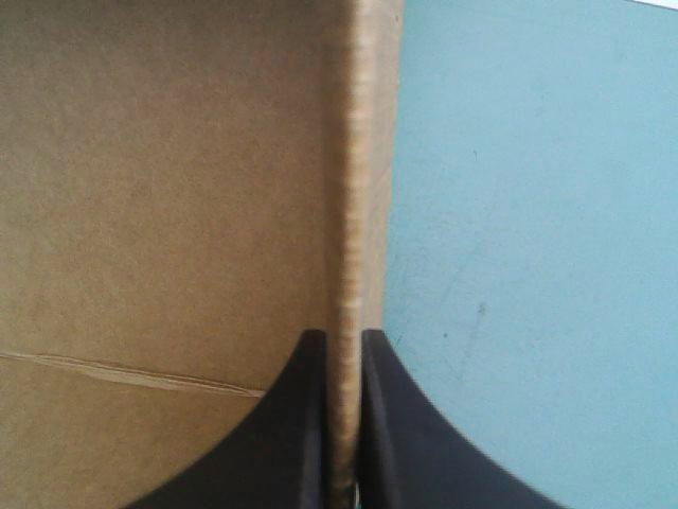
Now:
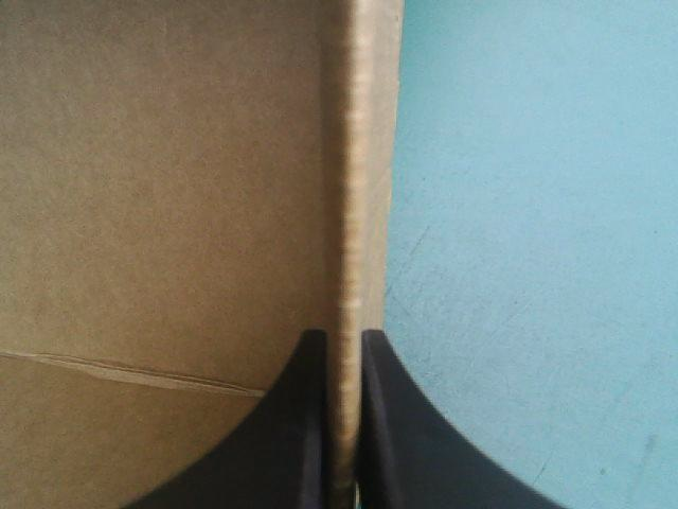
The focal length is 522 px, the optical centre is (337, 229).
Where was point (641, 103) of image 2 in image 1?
[457, 57]
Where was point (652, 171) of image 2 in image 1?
[468, 106]
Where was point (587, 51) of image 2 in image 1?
[413, 25]
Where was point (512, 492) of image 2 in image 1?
on the gripper
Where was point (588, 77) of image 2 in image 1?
[415, 45]
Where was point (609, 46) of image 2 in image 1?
[430, 19]
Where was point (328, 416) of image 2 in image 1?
on the gripper
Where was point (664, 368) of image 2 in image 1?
[487, 249]
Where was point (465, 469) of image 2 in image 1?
on the gripper
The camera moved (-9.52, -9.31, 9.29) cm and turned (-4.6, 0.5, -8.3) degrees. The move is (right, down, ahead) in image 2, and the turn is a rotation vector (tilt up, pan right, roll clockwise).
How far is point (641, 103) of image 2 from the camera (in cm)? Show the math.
Match in image 1: (457, 57)
Lens distortion: small
With the camera's turn undone = (457, 57) rotated by (4.6, -0.5, 8.3) degrees = (483, 29)
Disparity in x = 483 - 641 = -158 px
Pixels from centre = 483 - 337 = 146 px
Depth = (focal length × move right - pixels from centre × move ahead) / disparity = (522 × (-9.52) - 146 × 9.29) / (-158) = (-4969.44 - 1356.34) / (-158) = -6325.78 / (-158) = 40.0 cm
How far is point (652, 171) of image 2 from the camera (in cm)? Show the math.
Match in image 1: (468, 106)
Lens distortion: small
With the camera's turn undone = (468, 106) rotated by (4.6, -0.5, 8.3) degrees = (486, 82)
Disparity in x = 486 - 652 = -166 px
Pixels from centre = 486 - 337 = 149 px
Depth = (focal length × move right - pixels from centre × move ahead) / disparity = (522 × (-9.52) - 149 × 9.29) / (-166) = (-4969.44 - 1384.21) / (-166) = -6353.65 / (-166) = 38.3 cm
